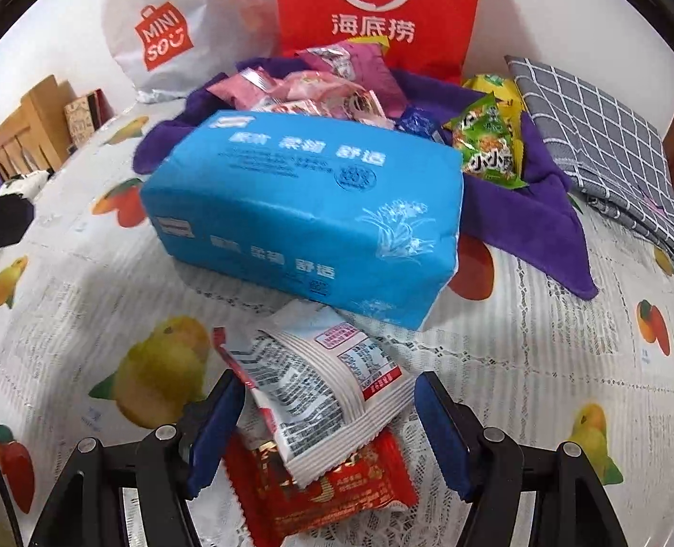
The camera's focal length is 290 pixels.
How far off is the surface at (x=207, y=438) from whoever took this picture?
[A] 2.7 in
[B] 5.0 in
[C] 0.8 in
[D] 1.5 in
[A]
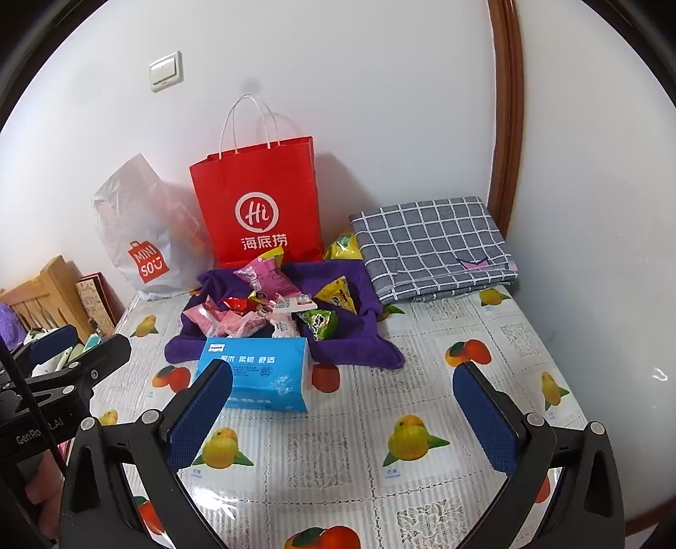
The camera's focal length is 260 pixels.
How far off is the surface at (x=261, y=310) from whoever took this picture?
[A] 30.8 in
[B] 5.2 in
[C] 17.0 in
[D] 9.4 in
[C]
